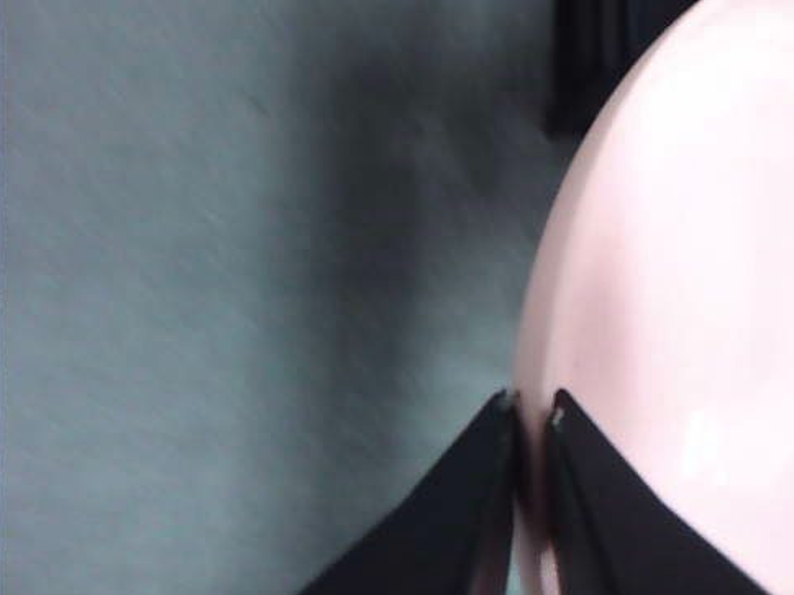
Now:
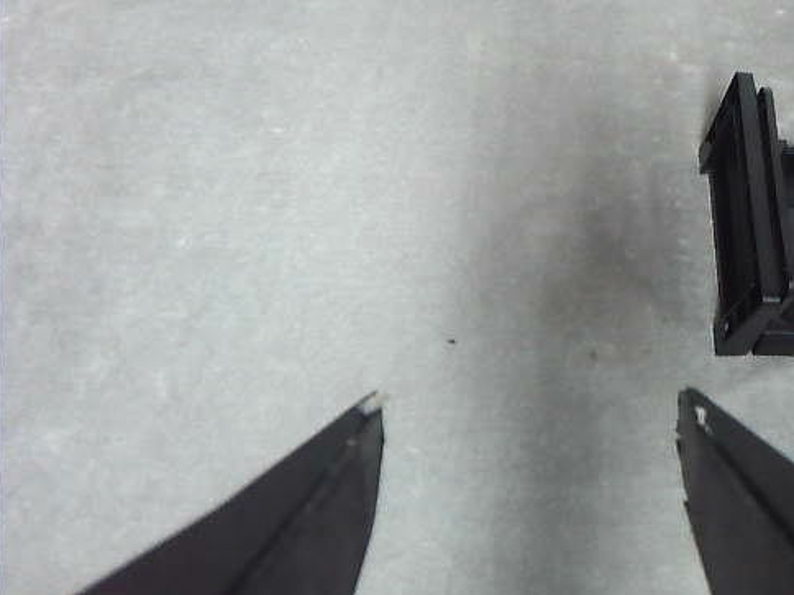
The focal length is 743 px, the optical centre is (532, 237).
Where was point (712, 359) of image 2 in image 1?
[541, 140]
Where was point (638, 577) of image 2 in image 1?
[454, 342]
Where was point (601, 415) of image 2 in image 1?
[424, 189]
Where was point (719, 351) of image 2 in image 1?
[549, 128]
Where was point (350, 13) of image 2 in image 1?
out of view
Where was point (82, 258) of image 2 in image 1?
out of view
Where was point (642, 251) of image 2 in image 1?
[476, 22]
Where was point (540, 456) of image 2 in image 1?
[358, 228]
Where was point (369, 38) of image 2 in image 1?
out of view
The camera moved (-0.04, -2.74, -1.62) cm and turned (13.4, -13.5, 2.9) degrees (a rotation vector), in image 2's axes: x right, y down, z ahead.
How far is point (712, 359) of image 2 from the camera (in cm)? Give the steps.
Same point in image 1: (541, 140)
Lens distortion: small
Without the rotation = (541, 140) rotated by (-13.4, 13.5, -2.9) degrees = (720, 310)
Disparity in y = 310 - 359 = -49 px
Pixels from centre = 310 - 237 = 73 px
Depth = (focal length * move down - pixels from centre * move ahead) / disparity = (743 * (-2.74) - 73 * (-1.62)) / (-49) = (-2035.82 - (-118.26)) / (-49) = -1917.56 / (-49) = 39.1 cm
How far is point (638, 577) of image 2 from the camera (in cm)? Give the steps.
Same point in image 1: (454, 342)
Lens distortion: small
Without the rotation = (454, 342) rotated by (-13.4, 13.5, -2.9) degrees = (642, 530)
Disparity in y = 530 - 577 = -47 px
Pixels from centre = 530 - 237 = 293 px
Depth = (focal length * move down - pixels from centre * move ahead) / disparity = (743 * (-2.74) - 293 * (-1.62)) / (-47) = (-2035.82 - (-474.66)) / (-47) = -1561.16 / (-47) = 33.2 cm
